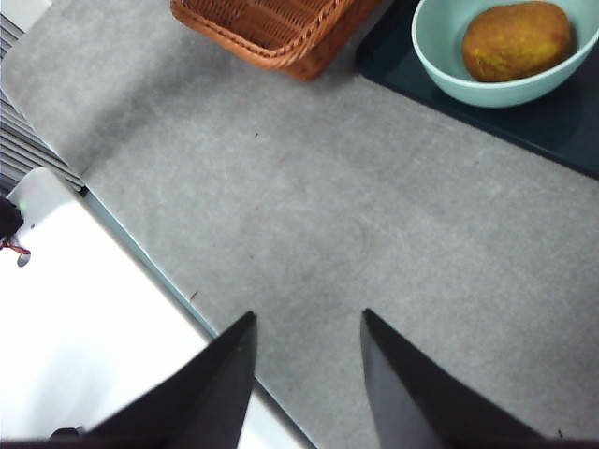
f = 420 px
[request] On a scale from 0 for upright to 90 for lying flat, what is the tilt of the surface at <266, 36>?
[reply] Roughly 88 deg
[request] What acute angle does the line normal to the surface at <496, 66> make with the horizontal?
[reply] Roughly 31 deg
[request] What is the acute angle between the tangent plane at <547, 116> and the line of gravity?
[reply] Roughly 88 deg
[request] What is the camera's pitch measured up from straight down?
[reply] Roughly 31 deg
